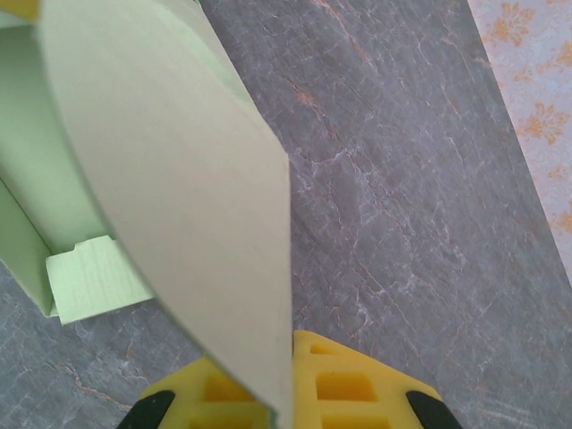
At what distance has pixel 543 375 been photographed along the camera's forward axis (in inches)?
18.24

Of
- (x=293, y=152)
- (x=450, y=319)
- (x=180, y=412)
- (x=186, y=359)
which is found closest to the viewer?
(x=180, y=412)

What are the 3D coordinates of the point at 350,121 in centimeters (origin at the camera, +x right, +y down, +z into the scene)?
(6.5, -9.3, 36.5)

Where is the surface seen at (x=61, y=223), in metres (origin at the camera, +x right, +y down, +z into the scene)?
(-0.126, 0.005, 0.205)

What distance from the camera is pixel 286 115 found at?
0.33 m

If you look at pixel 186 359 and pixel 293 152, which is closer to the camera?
pixel 186 359

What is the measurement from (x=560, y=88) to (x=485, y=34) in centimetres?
12.7

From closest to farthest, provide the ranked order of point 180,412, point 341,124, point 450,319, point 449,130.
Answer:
1. point 180,412
2. point 341,124
3. point 450,319
4. point 449,130

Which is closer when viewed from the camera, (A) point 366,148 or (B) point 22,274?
(B) point 22,274

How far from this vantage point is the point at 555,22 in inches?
17.75

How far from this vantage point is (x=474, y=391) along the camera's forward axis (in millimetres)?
396

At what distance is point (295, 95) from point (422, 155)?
16.9cm

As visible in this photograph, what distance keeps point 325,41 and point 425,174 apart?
178 millimetres

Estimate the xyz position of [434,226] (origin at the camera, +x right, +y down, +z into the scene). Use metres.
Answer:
(0.164, 0.013, 0.403)

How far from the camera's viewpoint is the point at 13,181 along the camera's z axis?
184 mm

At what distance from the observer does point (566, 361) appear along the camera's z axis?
0.50 m

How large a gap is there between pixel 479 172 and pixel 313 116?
0.25 meters

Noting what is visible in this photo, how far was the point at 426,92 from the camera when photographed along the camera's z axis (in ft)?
1.42

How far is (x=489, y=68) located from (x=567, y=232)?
25.9cm

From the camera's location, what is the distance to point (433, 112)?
433 millimetres

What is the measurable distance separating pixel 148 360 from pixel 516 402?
425 mm

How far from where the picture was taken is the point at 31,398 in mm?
210

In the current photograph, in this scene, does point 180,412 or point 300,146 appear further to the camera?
point 300,146
